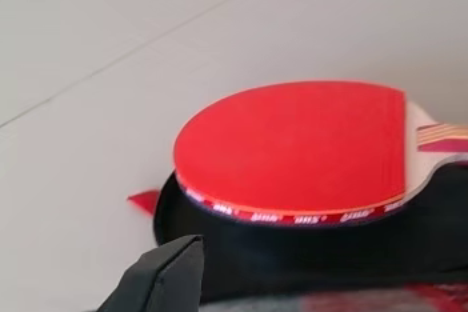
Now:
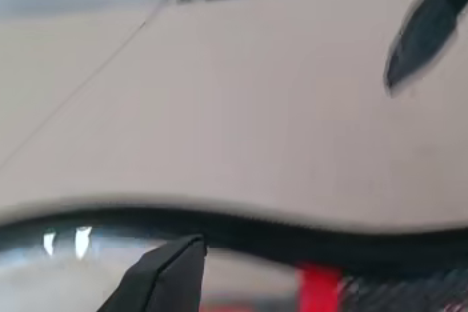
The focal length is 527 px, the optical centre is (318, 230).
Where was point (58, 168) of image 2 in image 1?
[251, 19]
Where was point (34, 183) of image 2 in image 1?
[231, 25]
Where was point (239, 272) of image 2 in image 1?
hidden
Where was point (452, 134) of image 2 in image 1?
out of view
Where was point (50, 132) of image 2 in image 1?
out of view
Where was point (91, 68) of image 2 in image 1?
out of view
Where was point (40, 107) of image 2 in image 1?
out of view
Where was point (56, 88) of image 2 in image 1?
out of view
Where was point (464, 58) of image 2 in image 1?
out of view
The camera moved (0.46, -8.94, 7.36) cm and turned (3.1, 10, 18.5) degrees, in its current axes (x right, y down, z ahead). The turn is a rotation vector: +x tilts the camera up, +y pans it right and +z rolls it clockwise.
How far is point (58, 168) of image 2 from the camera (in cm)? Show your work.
Match in image 1: (251, 19)
Lens distortion: small
Without the rotation = (251, 19) rotated by (-3.1, -10, -18.5) degrees = (96, 89)
Disparity in y = 89 - 168 = -79 px
Pixels from centre = 89 - 230 = -141 px
Depth = (focal length * move down - pixels from centre * move ahead) / disparity = (527 * (-8.94) - (-141) * 7.36) / (-79) = (-4711.38 - (-1037.76)) / (-79) = -3673.62 / (-79) = 46.5 cm
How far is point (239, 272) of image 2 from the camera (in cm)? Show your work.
Match in image 1: hidden, so can't triangulate
Estimated depth ≈ 34.2 cm
